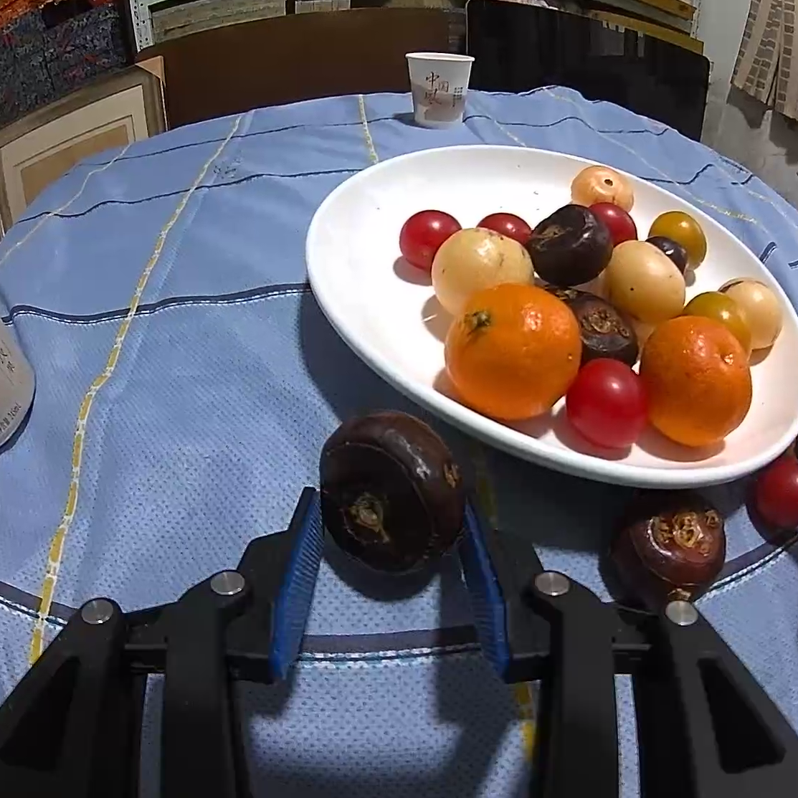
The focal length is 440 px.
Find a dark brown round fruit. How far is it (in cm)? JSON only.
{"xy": [391, 494], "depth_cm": 10.3}
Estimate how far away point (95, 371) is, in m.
0.18
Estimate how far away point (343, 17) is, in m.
0.89
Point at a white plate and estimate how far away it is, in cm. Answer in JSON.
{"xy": [352, 279], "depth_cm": 18.0}
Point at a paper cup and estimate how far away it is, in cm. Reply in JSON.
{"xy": [439, 90], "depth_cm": 37.6}
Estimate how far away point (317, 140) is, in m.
0.39
